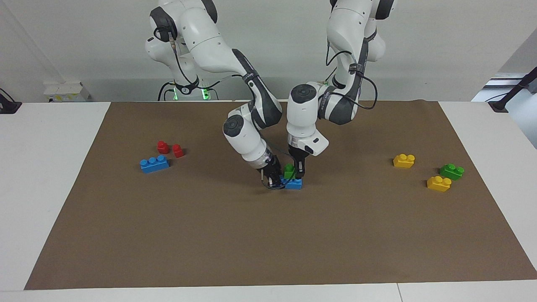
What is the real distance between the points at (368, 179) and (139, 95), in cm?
178.6
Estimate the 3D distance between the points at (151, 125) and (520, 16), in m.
2.25
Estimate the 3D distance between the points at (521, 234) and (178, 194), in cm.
122.0
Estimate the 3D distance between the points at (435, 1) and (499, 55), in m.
0.76
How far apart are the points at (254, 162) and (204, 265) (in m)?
0.36
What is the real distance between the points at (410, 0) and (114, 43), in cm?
182.6
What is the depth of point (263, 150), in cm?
78.6
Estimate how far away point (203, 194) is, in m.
0.95
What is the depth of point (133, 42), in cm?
164.0
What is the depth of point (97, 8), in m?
1.46
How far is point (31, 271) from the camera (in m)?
0.79
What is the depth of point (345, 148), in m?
1.09
